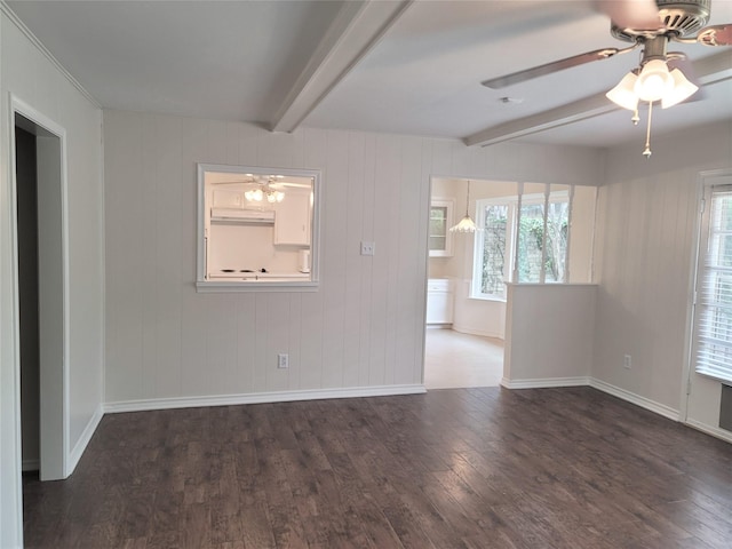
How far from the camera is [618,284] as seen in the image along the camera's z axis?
4785 mm

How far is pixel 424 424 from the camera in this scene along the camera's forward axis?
388 cm

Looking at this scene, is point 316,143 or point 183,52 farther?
point 316,143

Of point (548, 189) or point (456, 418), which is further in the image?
point (548, 189)

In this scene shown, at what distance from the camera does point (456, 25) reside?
6.88 ft

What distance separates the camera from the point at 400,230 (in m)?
4.52

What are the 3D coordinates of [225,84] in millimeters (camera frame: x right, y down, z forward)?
(-845, -1149, 3023)

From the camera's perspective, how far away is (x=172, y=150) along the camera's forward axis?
3924mm

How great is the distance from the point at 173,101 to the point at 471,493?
10.4 ft

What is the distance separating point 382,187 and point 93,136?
2262 millimetres

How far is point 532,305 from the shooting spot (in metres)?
4.90

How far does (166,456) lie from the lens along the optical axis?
319 centimetres

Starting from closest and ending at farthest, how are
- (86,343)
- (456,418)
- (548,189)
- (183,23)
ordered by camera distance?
(183,23)
(86,343)
(456,418)
(548,189)

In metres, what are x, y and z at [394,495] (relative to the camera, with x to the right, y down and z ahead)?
(0.16, 1.23, 2.79)

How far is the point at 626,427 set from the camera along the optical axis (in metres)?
3.92

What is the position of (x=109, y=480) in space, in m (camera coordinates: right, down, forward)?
(-1.47, 1.18, 2.87)

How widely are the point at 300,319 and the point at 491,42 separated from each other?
274cm

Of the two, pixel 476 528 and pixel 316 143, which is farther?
pixel 316 143

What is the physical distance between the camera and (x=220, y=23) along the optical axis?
2.15 m

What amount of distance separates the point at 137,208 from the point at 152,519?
7.64 ft

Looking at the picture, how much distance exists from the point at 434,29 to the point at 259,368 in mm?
3057

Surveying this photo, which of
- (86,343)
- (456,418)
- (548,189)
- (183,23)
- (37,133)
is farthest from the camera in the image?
(548,189)

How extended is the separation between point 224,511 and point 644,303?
3843 mm
